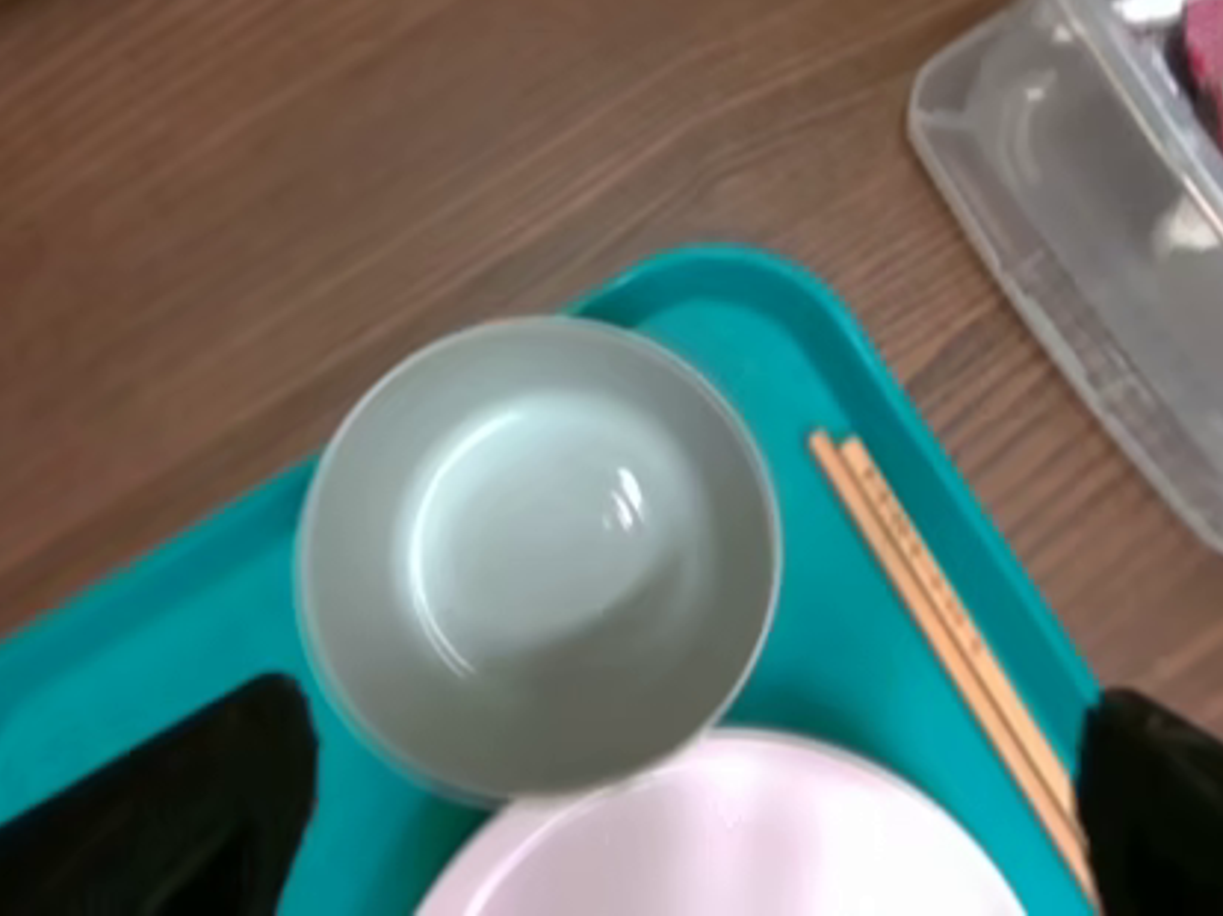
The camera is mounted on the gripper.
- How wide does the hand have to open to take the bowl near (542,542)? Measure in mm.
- I'd say 119 millimeters.
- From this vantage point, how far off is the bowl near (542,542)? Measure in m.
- 0.285 meters from the camera.
